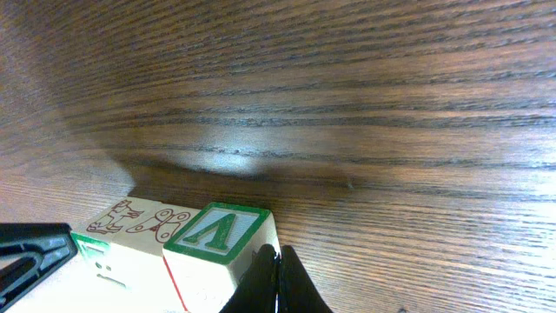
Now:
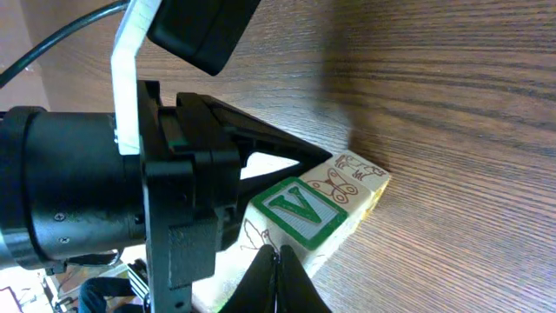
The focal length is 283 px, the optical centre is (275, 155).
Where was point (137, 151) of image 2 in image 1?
out of view
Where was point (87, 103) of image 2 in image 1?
out of view
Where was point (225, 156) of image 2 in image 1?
moved
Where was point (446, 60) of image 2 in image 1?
[147, 99]
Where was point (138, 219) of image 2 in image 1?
out of view
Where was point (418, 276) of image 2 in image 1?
out of view
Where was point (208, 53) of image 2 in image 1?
moved
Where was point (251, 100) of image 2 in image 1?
[40, 170]
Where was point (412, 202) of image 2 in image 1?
hidden
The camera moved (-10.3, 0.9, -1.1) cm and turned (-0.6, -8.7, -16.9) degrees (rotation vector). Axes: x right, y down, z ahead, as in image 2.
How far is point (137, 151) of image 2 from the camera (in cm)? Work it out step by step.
Match in image 1: out of view, so can't triangulate
Estimated depth ≈ 9.5 cm
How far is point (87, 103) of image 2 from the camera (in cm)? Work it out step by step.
Match in image 1: out of view, so can't triangulate
Estimated depth ≈ 47.2 cm
